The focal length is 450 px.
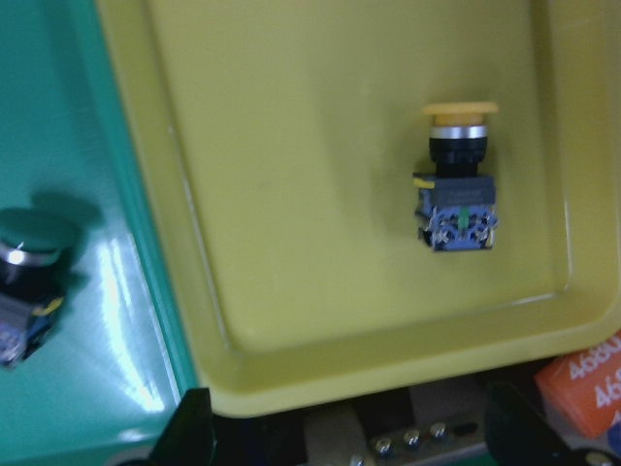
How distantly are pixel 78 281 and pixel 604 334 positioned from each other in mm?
299

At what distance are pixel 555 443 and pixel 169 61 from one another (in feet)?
0.759

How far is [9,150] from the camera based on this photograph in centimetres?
23.7

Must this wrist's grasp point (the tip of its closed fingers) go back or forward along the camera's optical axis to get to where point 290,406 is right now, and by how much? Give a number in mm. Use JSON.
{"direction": "forward", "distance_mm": 91}

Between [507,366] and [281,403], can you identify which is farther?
[507,366]

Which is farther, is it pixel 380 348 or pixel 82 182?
pixel 380 348

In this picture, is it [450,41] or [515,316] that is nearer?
[450,41]

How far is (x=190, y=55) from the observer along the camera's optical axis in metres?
0.235

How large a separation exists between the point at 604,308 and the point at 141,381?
0.271 meters

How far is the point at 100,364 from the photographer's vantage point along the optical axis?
0.261 metres

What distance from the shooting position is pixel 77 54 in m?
0.229

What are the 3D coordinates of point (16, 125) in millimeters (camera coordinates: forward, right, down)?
(235, -155, -56)

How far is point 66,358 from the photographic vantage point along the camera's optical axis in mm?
260

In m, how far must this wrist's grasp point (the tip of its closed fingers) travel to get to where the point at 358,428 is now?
0.113

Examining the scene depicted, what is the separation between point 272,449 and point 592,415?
7.31 inches

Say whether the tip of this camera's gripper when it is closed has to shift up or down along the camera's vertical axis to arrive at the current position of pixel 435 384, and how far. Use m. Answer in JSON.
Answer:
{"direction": "down", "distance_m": 0.035}

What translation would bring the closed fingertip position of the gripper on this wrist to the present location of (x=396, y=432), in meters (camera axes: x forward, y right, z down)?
(0.078, 0.032, 0.048)

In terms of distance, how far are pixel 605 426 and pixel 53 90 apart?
35.4cm

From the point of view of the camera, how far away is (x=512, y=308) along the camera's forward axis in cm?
27.5

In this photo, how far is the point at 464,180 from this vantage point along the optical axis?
9.03 inches

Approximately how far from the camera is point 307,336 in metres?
0.272

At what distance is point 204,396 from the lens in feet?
0.456

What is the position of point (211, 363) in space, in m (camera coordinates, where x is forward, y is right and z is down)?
(0.251, -0.056, 0.072)

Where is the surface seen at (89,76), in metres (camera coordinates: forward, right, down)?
(0.206, -0.102, -0.072)
